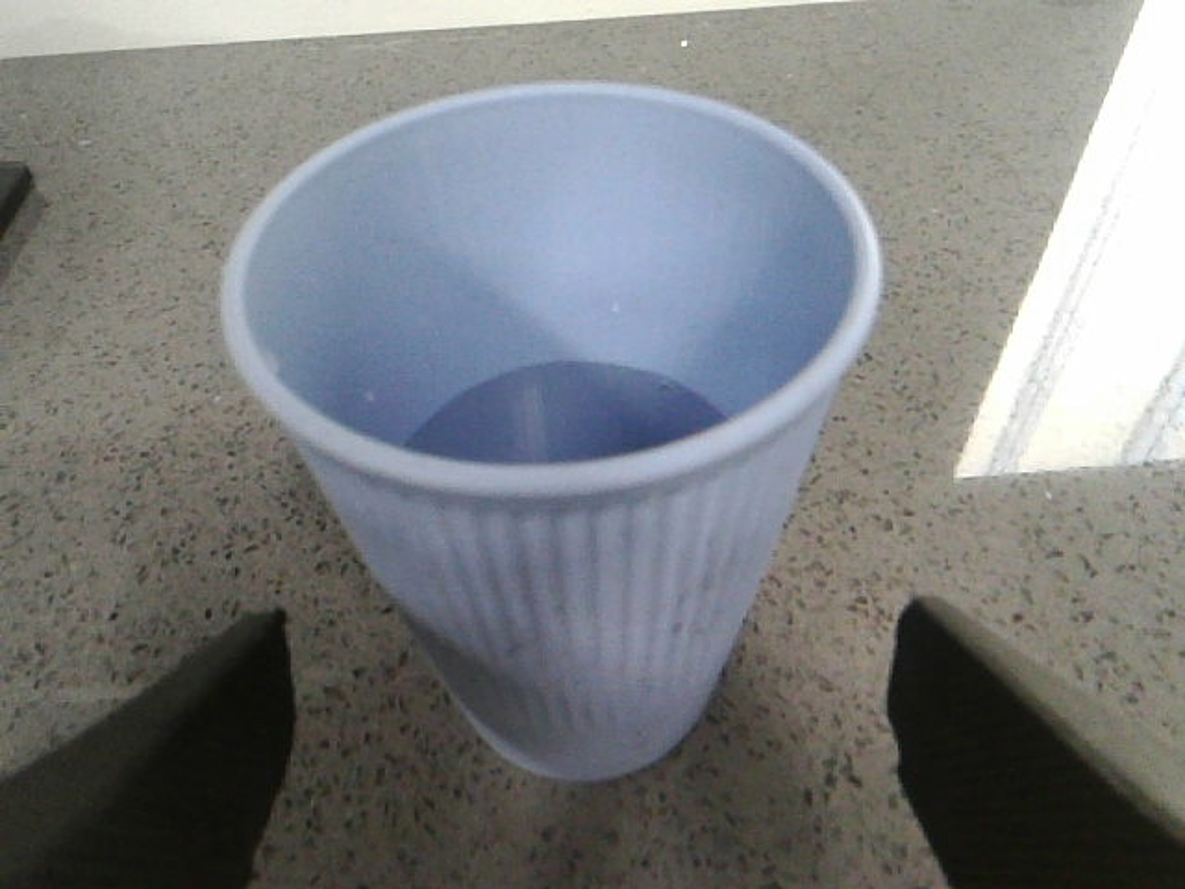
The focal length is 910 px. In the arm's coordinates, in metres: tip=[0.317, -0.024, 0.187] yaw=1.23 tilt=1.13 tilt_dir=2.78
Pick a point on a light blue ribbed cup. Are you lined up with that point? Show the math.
Light blue ribbed cup: pixel (491, 232)
Spot straight below the gripper: (610, 673)
Gap right in the picture: about -0.019 m
Gap up in the picture: about 0.074 m
Picture right, in the arm's axes = (cos(yaw), sin(yaw)) = (cos(1.23), sin(1.23)) = (0.334, 0.942)
Picture up, in the arm's axes = (-sin(yaw), cos(yaw)) = (-0.942, 0.334)
Move = gap right * picture right + gap up * picture up = -0.019 * (0.334, 0.942) + 0.074 * (-0.942, 0.334) = (-0.076, 0.007) m
Target = tip + move = (0.317, -0.024) + (-0.076, 0.007) = (0.241, -0.017) m
Length of the move = sqrt((-0.076)^2 + 0.007^2) = 0.076 m
Lined up (within 0.02 m)? 0.076 >= 0.02, so no
